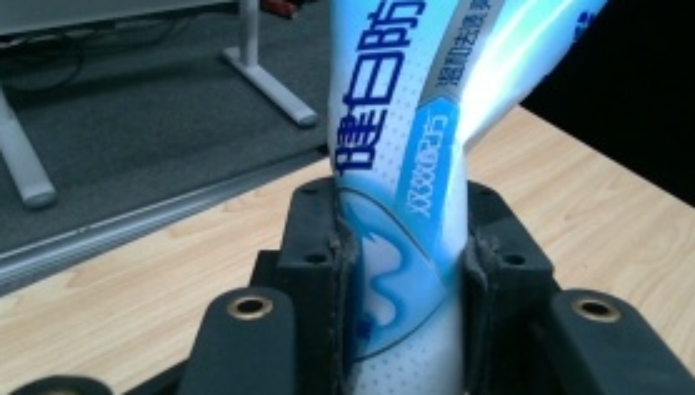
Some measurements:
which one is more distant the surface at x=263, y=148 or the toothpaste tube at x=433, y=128 The surface at x=263, y=148.
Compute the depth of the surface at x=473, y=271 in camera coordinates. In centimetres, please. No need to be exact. Approximately 8 cm.
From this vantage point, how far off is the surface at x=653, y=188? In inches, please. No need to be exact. Approximately 20 in.
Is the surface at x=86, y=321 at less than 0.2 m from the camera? Nope.
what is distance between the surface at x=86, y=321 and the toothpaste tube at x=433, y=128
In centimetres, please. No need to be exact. Approximately 31 cm.
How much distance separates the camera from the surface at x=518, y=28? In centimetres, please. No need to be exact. Approximately 9 cm.
